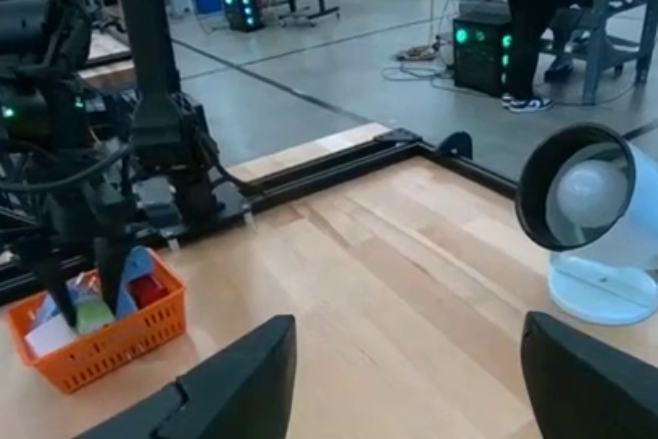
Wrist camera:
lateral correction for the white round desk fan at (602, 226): Right.
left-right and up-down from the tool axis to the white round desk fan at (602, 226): 189mm right; 83mm down.
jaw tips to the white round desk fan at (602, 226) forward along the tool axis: 324mm.
